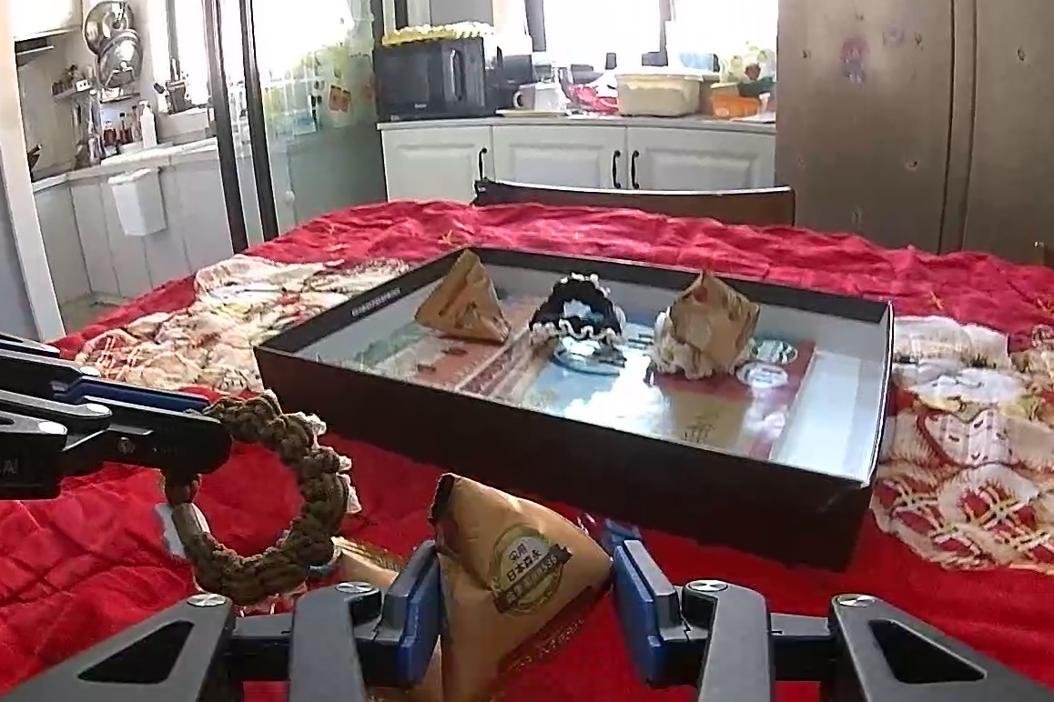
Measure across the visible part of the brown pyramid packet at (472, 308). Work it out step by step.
Real size ≈ 5.7 cm
Opposite edges: (439, 282), (507, 337)
Size in the image = sqrt((507 - 439)^2 + (337 - 282)^2) = 87 px
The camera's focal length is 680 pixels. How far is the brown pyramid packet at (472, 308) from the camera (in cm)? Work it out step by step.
Distance from the camera = focal length * real size / size in the image = 680 * 5.7 / 87 = 44.6 cm
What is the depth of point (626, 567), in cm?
11.8
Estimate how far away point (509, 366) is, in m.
0.40
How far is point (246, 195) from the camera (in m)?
1.95
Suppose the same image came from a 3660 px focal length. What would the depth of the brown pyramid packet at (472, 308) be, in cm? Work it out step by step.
Distance from the camera = focal length * real size / size in the image = 3660 * 5.7 / 87 = 239.8 cm
